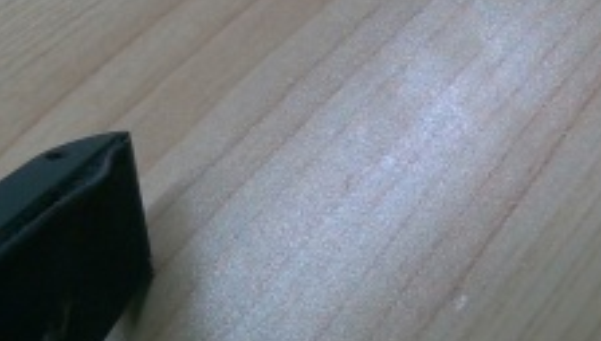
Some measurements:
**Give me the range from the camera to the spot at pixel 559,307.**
8.9cm

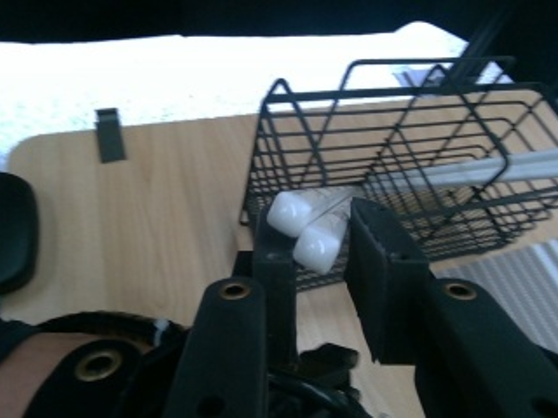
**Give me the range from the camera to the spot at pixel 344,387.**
20.2cm

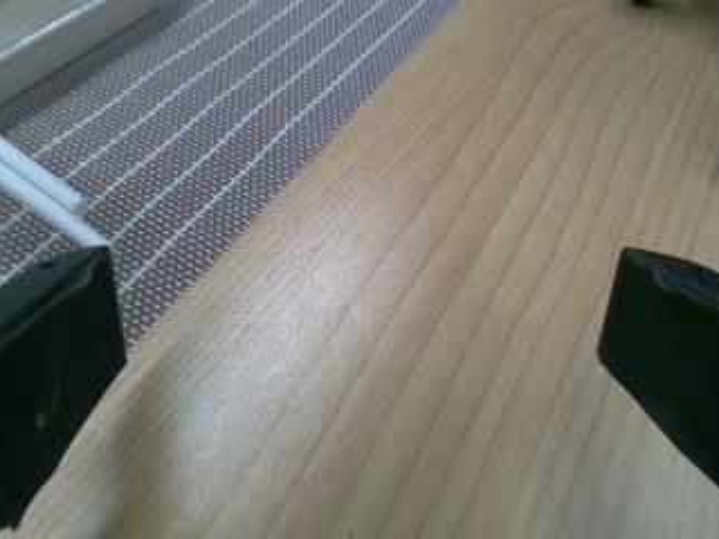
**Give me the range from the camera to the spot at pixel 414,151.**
15.8cm

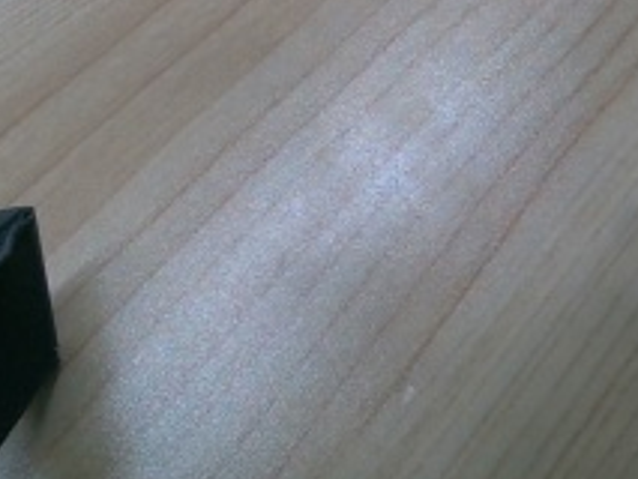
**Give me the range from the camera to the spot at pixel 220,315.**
9.9cm

